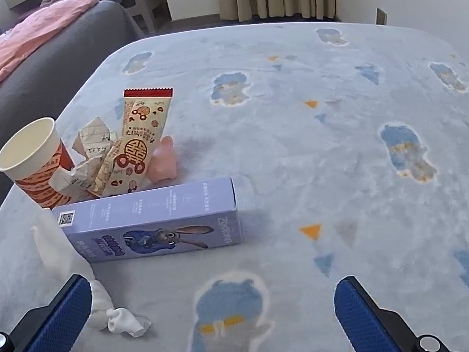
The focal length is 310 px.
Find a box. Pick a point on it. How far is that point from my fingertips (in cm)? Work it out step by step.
Where the fingertips would meet: at (216, 277), depth ~ 12.9 cm
Box: at (195, 215), depth ~ 20.5 cm
Ahead = object depth - fingertip depth = 20.5 - 12.9 = 7.6 cm
Right of the fingertips ~ -1.4 cm
Down from the fingertips ~ -2.1 cm
Straight-line distance = sqrt(ahead**2 + right**2 + down**2) = sqrt(7.6**2 + (-1.4)**2 + (-2.1)**2) = 8.0 cm
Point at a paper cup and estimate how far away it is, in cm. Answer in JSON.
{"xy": [35, 153], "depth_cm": 22.6}
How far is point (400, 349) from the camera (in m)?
0.064
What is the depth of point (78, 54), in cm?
77.2
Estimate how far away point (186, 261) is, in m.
0.232
